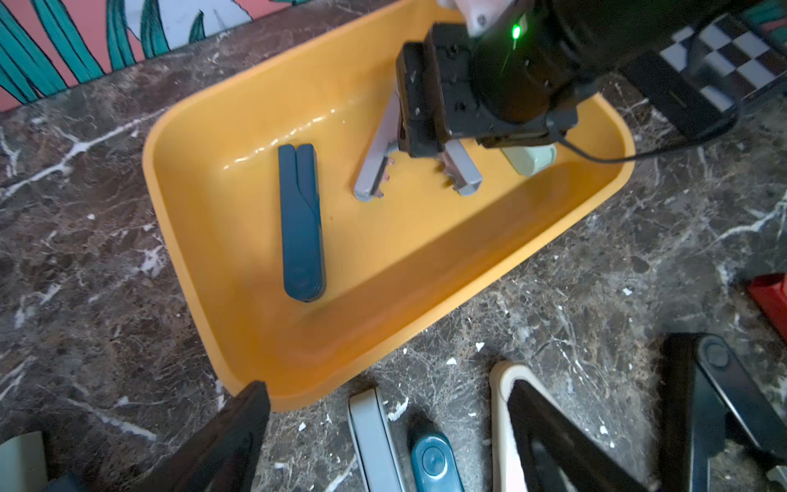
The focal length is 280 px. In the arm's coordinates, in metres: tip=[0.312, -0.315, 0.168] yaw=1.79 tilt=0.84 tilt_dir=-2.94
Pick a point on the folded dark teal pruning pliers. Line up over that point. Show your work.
Folded dark teal pruning pliers: at (299, 222)
Spot straight below the gripper: (383, 368)
Offset right in the picture: about -0.074 m
Offset up in the picture: about 0.113 m
Picture right, in the arm's axes = (cos(yaw), sin(yaw)) = (cos(1.79), sin(1.79)) = (-0.217, 0.976)
Picture up, in the arm's axes = (-sin(yaw), cos(yaw)) = (-0.976, -0.217)
Move = offset right * picture right + offset up * picture up = -0.074 * (-0.217, 0.976) + 0.113 * (-0.976, -0.217) = (-0.094, -0.097) m
Target = tip + move = (0.312, -0.315) + (-0.094, -0.097) = (0.218, -0.412) m
Length of the move = sqrt((-0.094)^2 + (-0.097)^2) = 0.135 m
Already lined up (within 0.02 m)? 0.135 >= 0.02, so no
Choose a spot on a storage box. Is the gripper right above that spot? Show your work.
Storage box: at (171, 222)
Spot straight below the gripper: (383, 368)
Offset right in the picture: about -0.153 m
Offset up in the picture: about 0.095 m
Picture right, in the arm's axes = (cos(yaw), sin(yaw)) = (cos(1.79), sin(1.79)) = (-0.217, 0.976)
Picture up, in the arm's axes = (-sin(yaw), cos(yaw)) = (-0.976, -0.217)
Move = offset right * picture right + offset up * picture up = -0.153 * (-0.217, 0.976) + 0.095 * (-0.976, -0.217) = (-0.060, -0.170) m
Target = tip + move = (0.312, -0.315) + (-0.060, -0.170) = (0.252, -0.485) m
Length of the move = sqrt((-0.060)^2 + (-0.170)^2) = 0.180 m
Lined up (within 0.02 m)? 0.180 >= 0.02, so no
